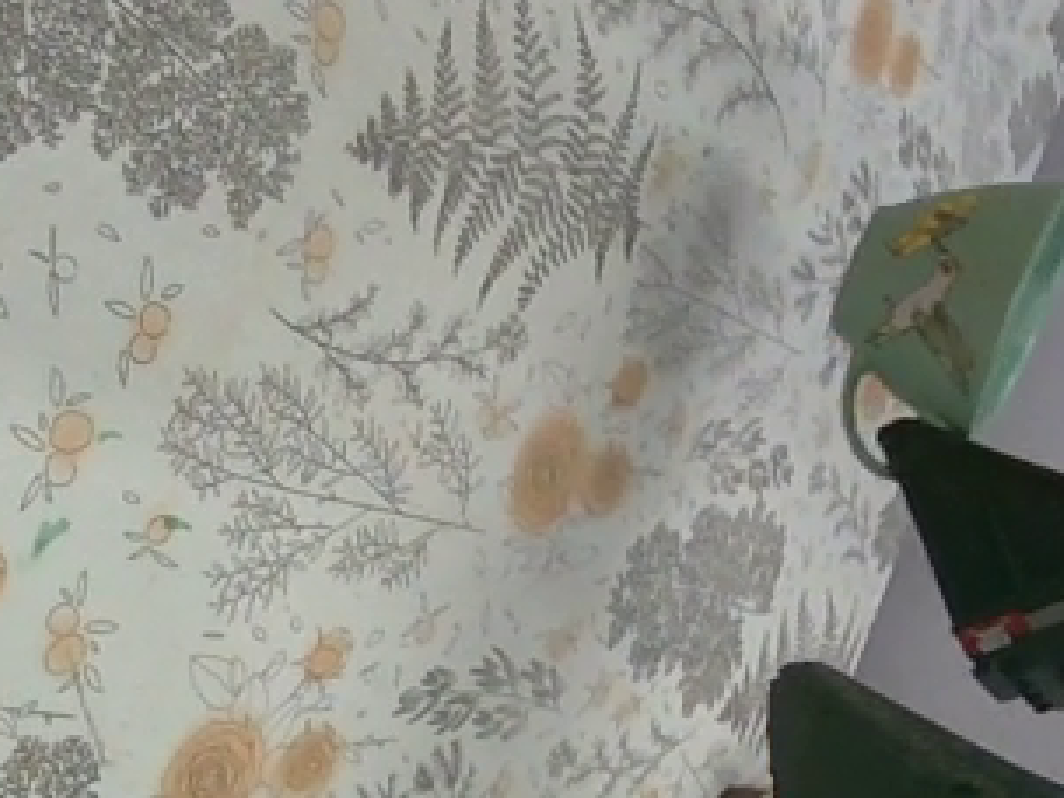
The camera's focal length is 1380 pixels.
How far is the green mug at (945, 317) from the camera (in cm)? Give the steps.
Real size ≈ 6.5 cm
Opposite edges: (848, 276), (1028, 353)
Size in pixels = √((1028 - 848)² + (353 - 276)²) = 196 px
Distance = focal length × real size / size in pixels = 1380 × 6.5 / 196 = 45.8 cm
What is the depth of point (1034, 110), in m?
0.760
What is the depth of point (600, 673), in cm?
58.0
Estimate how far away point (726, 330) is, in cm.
57.5
